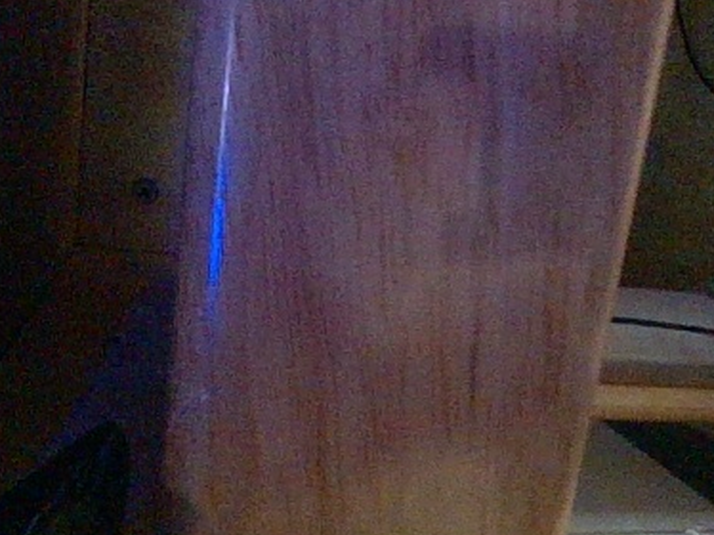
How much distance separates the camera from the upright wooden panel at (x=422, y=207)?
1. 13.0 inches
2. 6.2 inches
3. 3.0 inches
3.
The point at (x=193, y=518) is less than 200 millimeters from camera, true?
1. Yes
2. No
1.
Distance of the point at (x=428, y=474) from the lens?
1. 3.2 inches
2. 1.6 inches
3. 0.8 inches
1.
